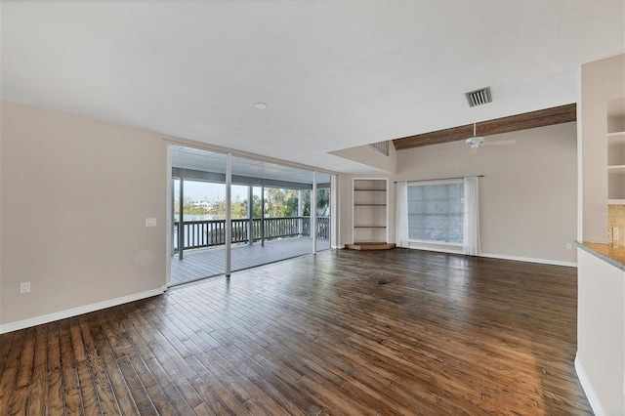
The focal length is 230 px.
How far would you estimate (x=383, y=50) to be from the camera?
1661 millimetres

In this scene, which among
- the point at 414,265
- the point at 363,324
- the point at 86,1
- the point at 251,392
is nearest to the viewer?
the point at 86,1

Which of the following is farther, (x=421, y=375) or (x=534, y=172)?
(x=534, y=172)

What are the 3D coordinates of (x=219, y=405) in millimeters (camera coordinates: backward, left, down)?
(-1531, 609, 1292)

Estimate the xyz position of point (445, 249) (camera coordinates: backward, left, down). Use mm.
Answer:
(-6754, -3842, 1196)

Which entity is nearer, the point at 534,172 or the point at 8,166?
the point at 8,166

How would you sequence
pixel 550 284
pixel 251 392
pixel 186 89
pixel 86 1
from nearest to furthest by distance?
pixel 86 1, pixel 251 392, pixel 186 89, pixel 550 284

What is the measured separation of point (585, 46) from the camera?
5.32ft

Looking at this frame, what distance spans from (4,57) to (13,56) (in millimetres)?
73

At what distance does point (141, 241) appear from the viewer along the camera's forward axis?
3.33 metres

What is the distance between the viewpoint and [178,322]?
2615 mm

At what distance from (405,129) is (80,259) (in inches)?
180

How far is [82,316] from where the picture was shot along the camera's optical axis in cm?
277

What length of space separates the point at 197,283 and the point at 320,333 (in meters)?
2.53

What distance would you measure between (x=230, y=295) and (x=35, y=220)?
233 centimetres

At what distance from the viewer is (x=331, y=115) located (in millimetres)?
2883

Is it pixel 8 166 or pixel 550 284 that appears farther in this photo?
pixel 550 284

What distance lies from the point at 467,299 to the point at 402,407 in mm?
2416

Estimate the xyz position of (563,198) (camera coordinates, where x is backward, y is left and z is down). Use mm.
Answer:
(-5121, -5495, -203)

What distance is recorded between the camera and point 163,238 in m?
3.56

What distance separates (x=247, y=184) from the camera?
25.2 feet

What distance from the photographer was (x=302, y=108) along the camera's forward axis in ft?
8.73

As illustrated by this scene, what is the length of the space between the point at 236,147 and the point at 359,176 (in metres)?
4.39
